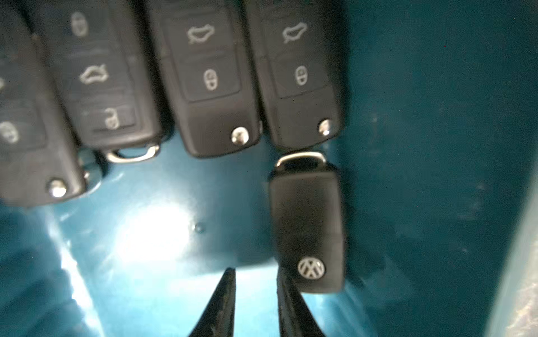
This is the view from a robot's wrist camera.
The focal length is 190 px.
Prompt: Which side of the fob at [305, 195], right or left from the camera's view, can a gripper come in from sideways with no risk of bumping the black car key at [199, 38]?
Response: right

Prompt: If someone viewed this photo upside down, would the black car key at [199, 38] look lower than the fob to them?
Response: yes

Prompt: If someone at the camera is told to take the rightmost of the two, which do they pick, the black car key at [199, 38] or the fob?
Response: the fob

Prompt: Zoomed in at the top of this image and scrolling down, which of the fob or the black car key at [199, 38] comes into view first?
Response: the black car key

